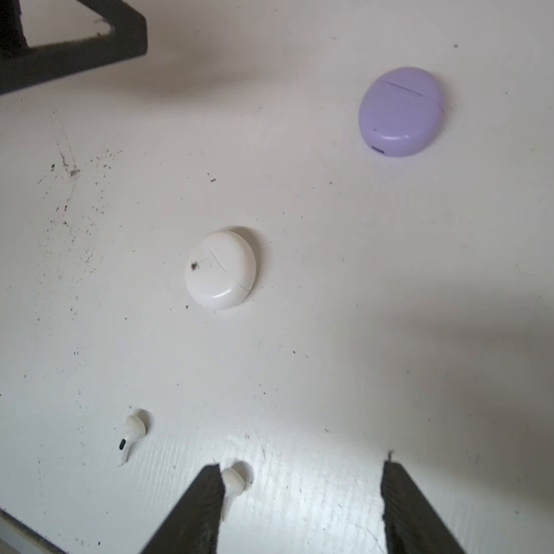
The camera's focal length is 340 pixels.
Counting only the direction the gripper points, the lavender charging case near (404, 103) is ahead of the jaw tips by 0.173 metres.
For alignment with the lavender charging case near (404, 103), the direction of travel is right.
